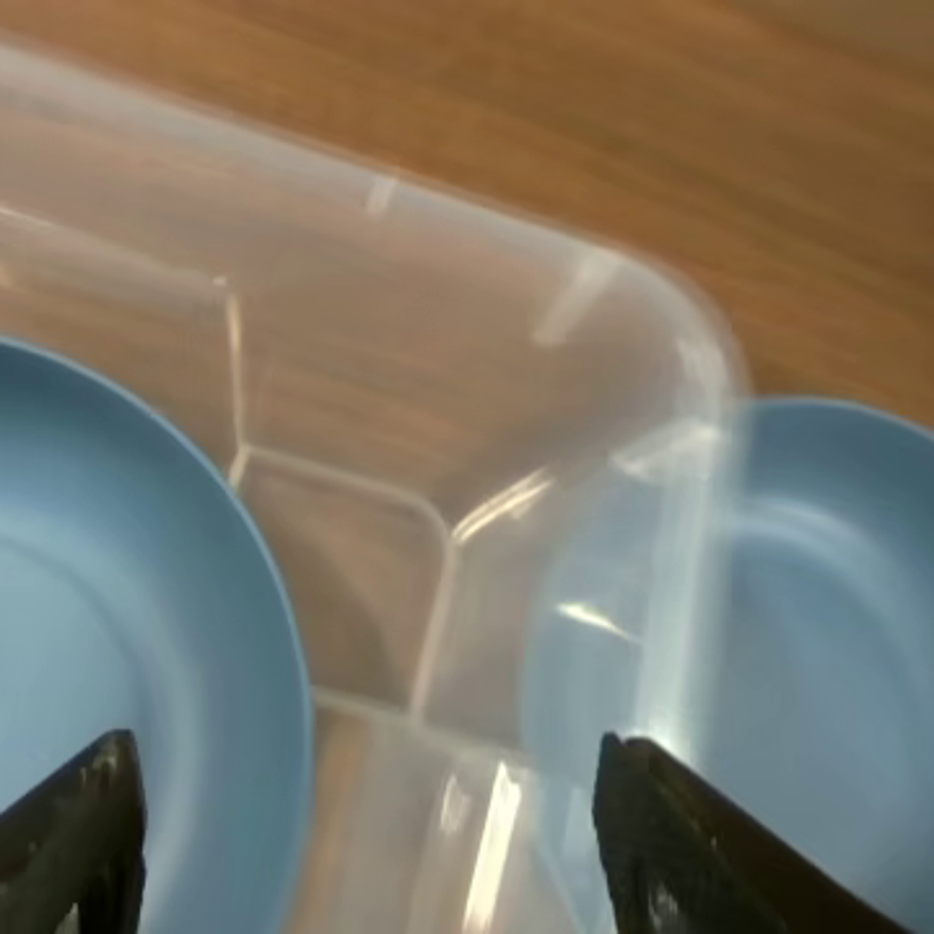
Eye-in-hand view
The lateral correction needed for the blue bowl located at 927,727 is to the right.
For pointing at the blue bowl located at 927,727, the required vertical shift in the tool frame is down.
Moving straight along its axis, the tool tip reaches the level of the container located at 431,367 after 8 inches.
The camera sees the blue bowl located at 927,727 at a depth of 11 inches.
